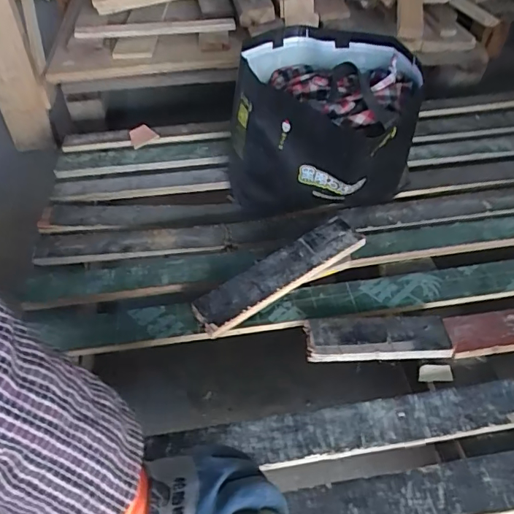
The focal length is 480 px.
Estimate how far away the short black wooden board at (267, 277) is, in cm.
64.4
